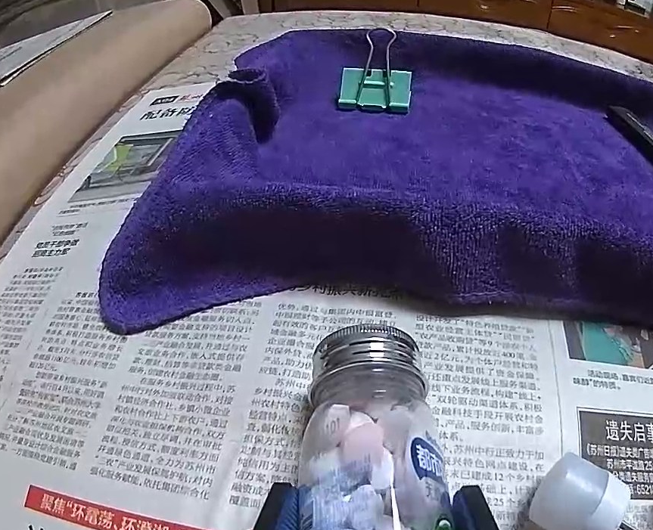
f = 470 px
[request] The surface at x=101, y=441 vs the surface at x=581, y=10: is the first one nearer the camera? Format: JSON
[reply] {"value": true}
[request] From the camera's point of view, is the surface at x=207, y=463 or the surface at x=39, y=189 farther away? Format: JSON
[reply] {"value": "surface at x=39, y=189"}
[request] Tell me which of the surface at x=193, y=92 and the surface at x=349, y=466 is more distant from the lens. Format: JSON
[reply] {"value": "surface at x=193, y=92"}
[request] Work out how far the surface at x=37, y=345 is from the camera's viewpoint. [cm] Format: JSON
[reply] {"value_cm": 16.6}
